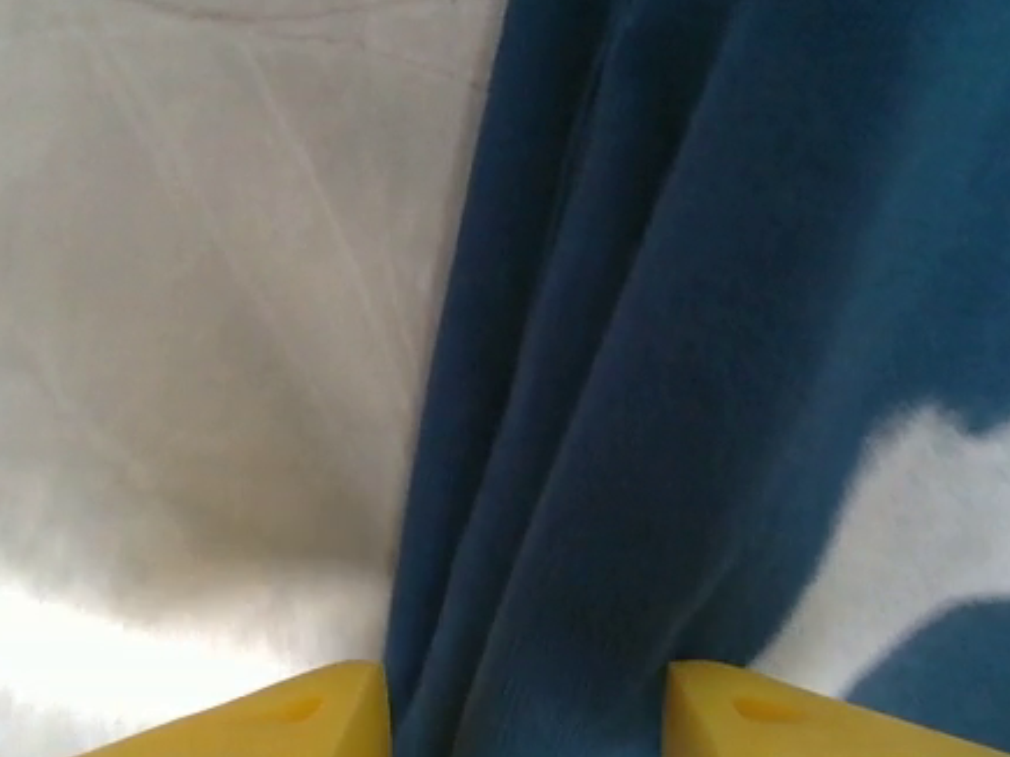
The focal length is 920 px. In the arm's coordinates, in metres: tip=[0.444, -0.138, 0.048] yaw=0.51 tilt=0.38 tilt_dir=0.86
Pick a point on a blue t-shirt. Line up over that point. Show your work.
Blue t-shirt: pixel (811, 224)
Going straight down, the gripper lands at: (526, 710)
Gap right in the picture ~ 0.026 m
Gap up in the picture ~ 0.049 m
Picture right, in the arm's axes = (cos(yaw), sin(yaw)) = (cos(0.51), sin(0.51)) = (0.873, 0.488)
Picture up, in the arm's axes = (-sin(yaw), cos(yaw)) = (-0.488, 0.873)
Move = gap right * picture right + gap up * picture up = 0.026 * (0.873, 0.488) + 0.049 * (-0.488, 0.873) = (-0.001, 0.055) m
Target = tip + move = (0.444, -0.138) + (-0.001, 0.055) = (0.443, -0.083) m
Distance to move = sqrt((-0.001)**2 + 0.055**2) = 0.055 m
Lined up already (within 0.02 m)? 0.055 >= 0.02, so no
